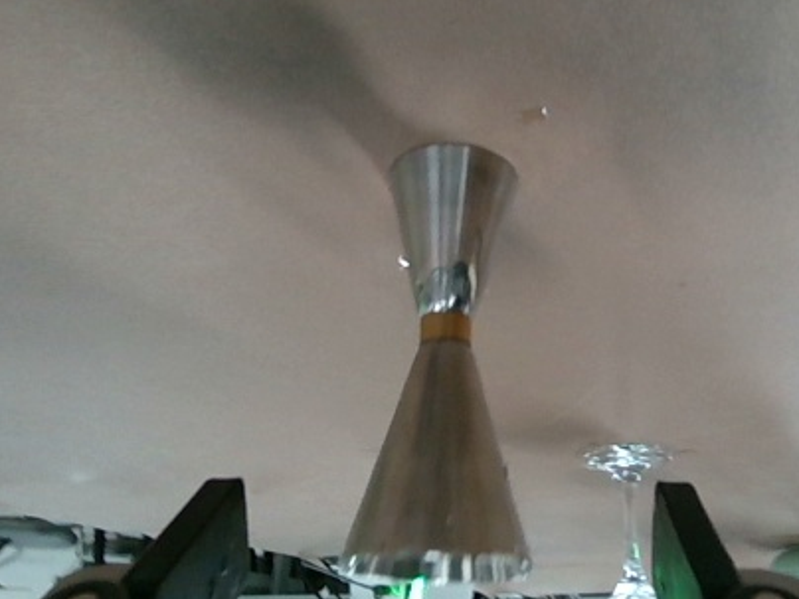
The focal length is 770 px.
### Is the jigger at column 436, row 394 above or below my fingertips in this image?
Above.

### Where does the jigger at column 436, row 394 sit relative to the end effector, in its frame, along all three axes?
Left: 0.2 inches, up: 0.8 inches, forward: 1.4 inches.

